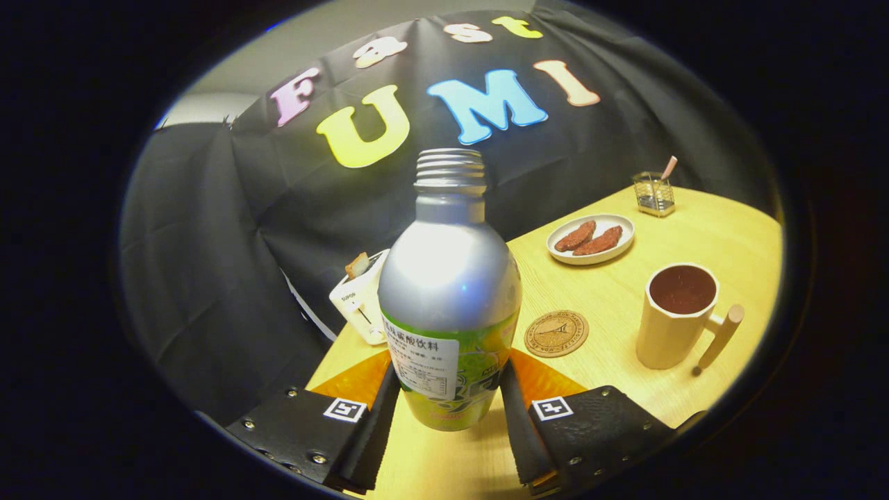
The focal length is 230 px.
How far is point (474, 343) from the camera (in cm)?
8.0
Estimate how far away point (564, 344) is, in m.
0.242
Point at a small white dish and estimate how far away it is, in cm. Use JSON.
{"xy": [606, 219], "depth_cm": 46.8}
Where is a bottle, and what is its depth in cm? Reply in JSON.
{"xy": [449, 292], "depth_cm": 7.5}
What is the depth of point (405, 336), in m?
0.083
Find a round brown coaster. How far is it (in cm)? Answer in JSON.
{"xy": [557, 332], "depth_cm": 26.5}
